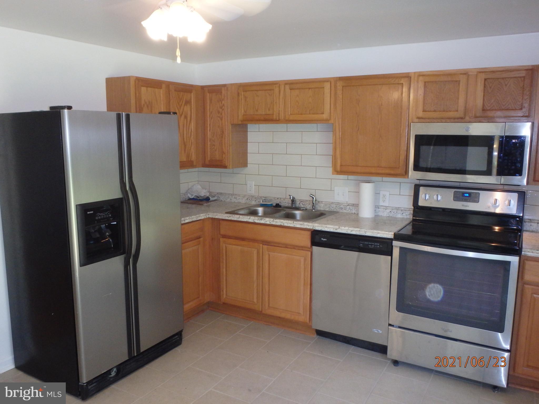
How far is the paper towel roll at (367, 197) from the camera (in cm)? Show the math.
Opposite edges: (366, 181), (366, 218)
True size: about 30.3 cm
Size in pixels = 218 - 181 = 37 px
Focal length: about 440 px
Depth = focal length * true size / size in pixels = 440 * 30.3 / 37 = 360.3 cm
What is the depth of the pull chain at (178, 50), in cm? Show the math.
Opposite edges: (177, 36), (178, 63)
True size: about 11.0 cm
Size in pixels = sqrt((178 - 177)^2 + (63 - 36)^2) = 27 px
Depth = focal length * true size / size in pixels = 440 * 11.0 / 27 = 179.3 cm
